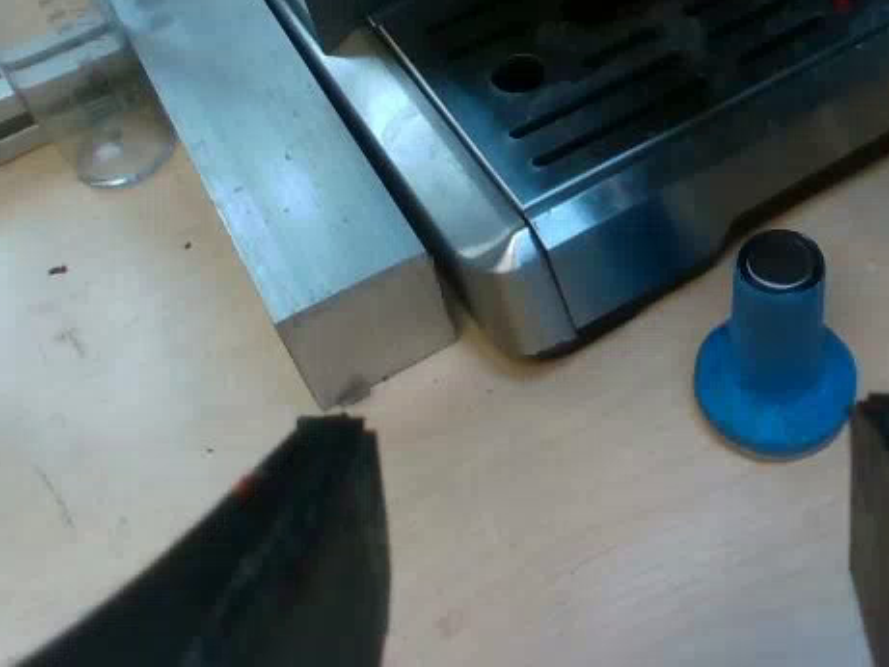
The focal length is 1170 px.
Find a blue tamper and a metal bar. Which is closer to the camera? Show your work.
Blue tamper: at (778, 351), depth ≈ 33.3 cm
Metal bar: at (224, 106), depth ≈ 41.2 cm
Compare the depths: 33.3 < 41.2
Closer: blue tamper
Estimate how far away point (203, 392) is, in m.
0.400
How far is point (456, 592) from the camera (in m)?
0.345
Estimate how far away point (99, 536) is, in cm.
36.9
